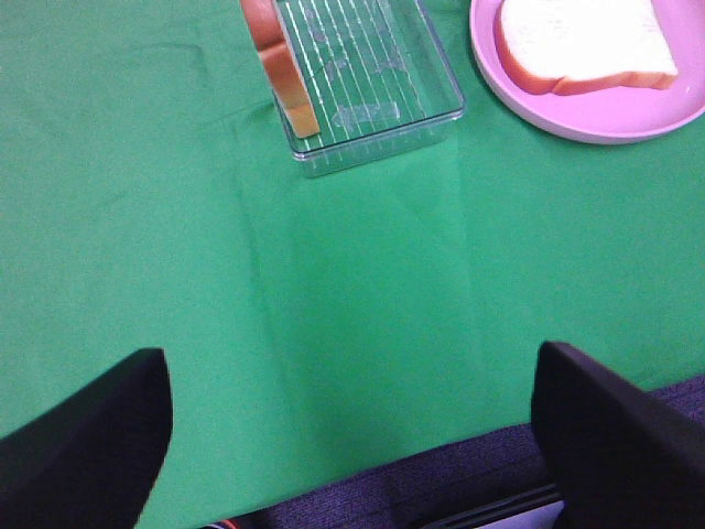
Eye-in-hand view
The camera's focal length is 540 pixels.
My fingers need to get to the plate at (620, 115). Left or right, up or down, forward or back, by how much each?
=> 222 mm right / 10 mm up / 344 mm forward
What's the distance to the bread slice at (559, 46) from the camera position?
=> approx. 441 mm
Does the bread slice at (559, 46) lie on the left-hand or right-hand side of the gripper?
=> right
